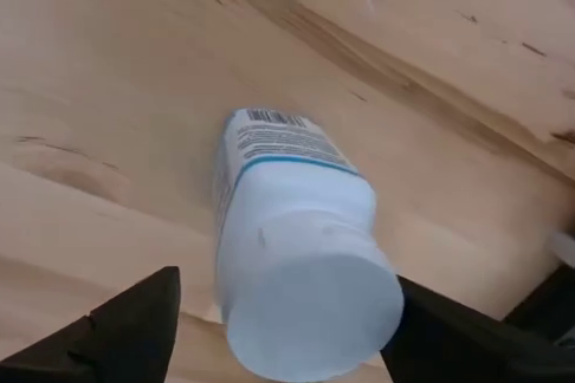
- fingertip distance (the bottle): 3 cm
